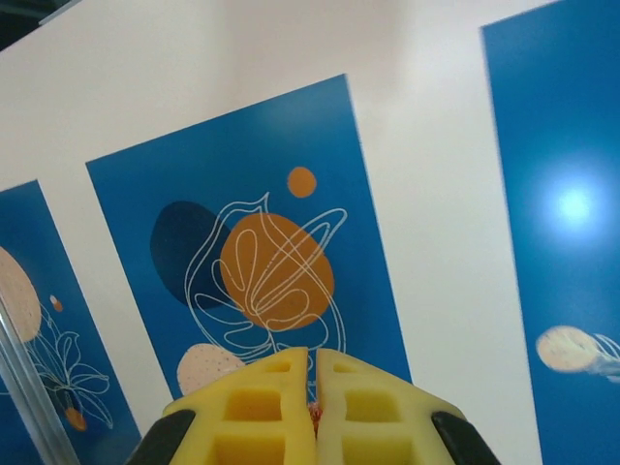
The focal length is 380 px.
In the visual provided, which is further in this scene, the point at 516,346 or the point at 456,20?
the point at 516,346

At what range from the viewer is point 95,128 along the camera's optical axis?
53.3 centimetres

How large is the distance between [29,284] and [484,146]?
0.80 meters

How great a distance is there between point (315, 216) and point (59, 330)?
59.7 centimetres

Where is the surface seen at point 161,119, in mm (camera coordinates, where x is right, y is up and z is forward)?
(-187, 144, 483)

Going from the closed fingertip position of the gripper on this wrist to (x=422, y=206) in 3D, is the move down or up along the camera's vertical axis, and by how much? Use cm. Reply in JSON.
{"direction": "up", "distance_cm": 5.9}

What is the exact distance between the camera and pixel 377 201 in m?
0.40

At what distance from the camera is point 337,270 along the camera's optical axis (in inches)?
17.46

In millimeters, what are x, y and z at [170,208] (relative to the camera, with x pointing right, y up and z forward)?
(-189, 33, 520)

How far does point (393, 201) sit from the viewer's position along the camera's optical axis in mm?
392

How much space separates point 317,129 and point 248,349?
0.32m

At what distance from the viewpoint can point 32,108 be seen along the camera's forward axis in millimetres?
573

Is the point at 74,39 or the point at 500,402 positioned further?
the point at 74,39

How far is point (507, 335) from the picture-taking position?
0.39 meters

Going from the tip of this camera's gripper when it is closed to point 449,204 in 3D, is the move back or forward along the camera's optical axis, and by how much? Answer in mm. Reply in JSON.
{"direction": "forward", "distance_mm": 278}

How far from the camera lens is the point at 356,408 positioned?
74 millimetres

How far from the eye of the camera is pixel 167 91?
0.47 metres

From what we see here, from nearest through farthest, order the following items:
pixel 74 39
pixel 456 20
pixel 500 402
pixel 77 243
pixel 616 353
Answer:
pixel 456 20, pixel 616 353, pixel 500 402, pixel 74 39, pixel 77 243

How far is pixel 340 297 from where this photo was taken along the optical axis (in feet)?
1.49

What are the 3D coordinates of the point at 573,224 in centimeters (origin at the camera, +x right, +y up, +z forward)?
(23.4, 0.7, 33.4)

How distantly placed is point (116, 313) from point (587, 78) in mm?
689

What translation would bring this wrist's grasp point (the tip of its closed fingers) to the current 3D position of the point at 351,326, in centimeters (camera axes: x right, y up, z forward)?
(5.1, -8.0, 36.5)

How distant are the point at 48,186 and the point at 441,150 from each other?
23.59 inches

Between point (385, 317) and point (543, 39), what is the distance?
0.30m

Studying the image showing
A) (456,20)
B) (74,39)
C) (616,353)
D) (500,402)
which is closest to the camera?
(456,20)

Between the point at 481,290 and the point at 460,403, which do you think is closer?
the point at 481,290

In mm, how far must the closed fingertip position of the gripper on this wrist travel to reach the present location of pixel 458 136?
316
